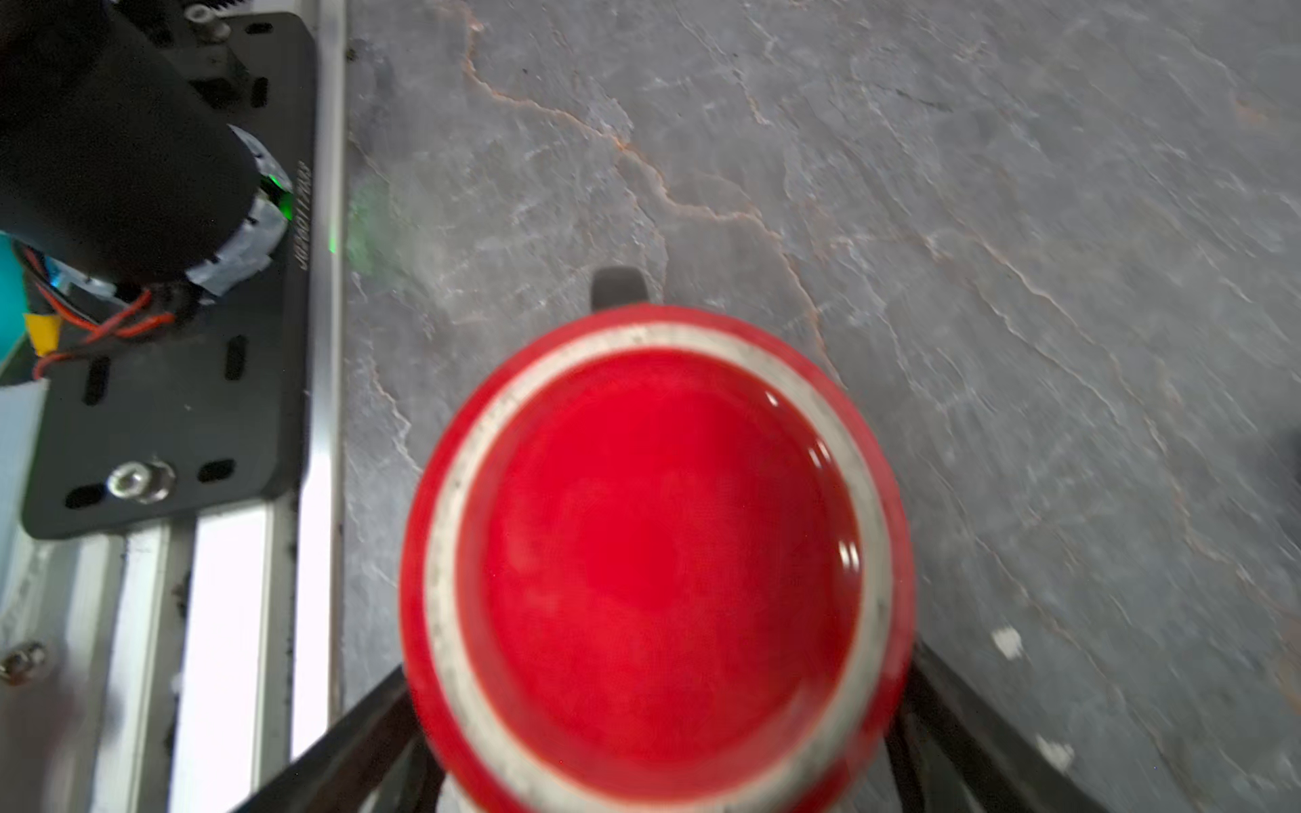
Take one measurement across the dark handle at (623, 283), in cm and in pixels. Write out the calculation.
Real size ≈ 2.2 cm
Opposite edges: (590, 292), (645, 279)
Size in pixels = √((645 - 590)² + (292 - 279)²) = 57 px
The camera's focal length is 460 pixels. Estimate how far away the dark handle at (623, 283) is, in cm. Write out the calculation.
Distance = focal length · real size / size in pixels = 460 · 2.2 / 57 = 17.8 cm
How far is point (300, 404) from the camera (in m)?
0.154
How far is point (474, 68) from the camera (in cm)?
21.2
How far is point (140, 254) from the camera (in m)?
0.133
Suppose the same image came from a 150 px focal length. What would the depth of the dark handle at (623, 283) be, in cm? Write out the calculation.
Distance = focal length · real size / size in pixels = 150 · 2.2 / 57 = 5.8 cm
